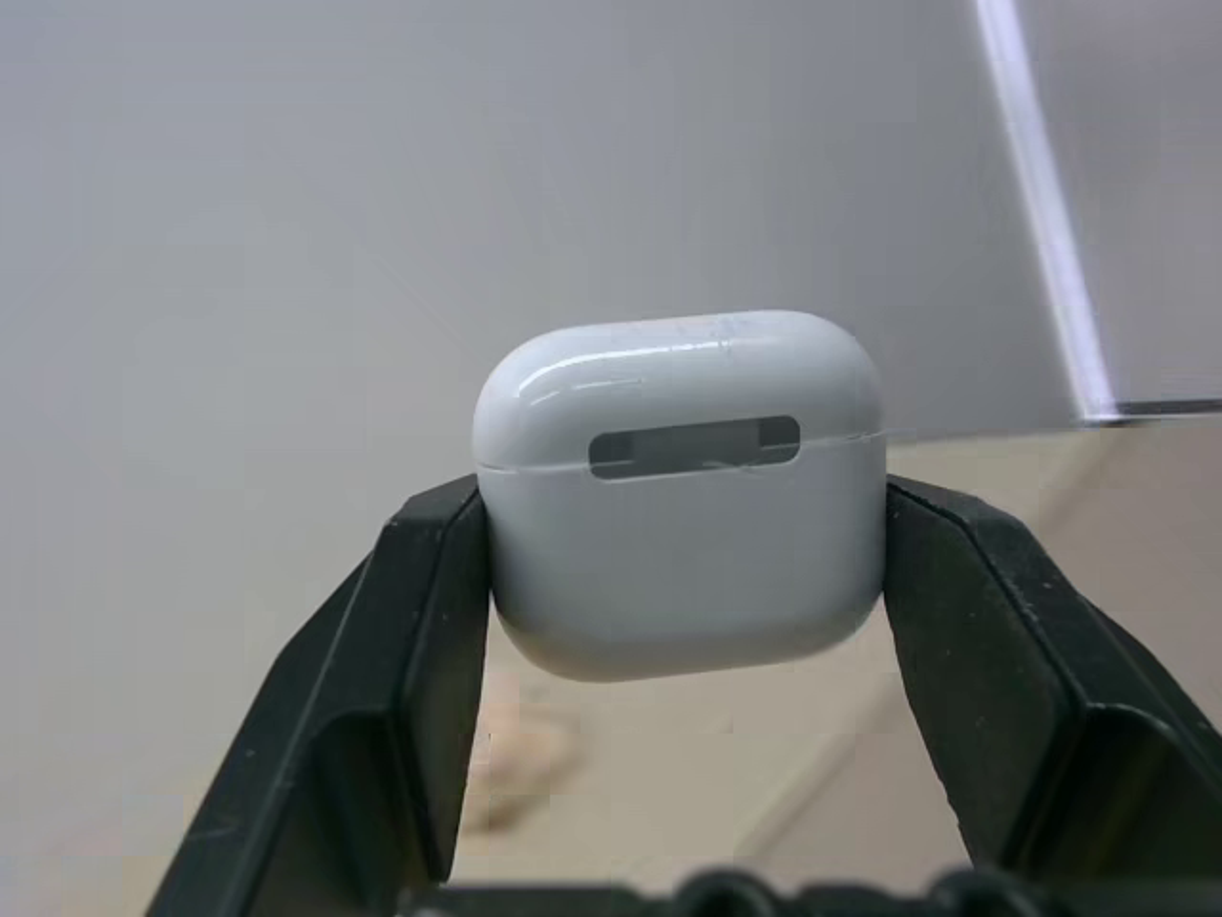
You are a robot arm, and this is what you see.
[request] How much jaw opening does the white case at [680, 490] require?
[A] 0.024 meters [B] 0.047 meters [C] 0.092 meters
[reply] [B]
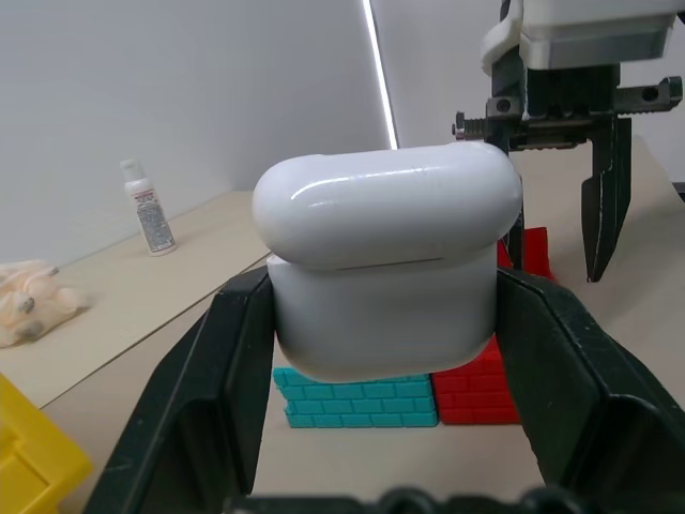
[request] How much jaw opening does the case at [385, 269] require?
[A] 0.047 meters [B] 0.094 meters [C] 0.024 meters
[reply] [A]
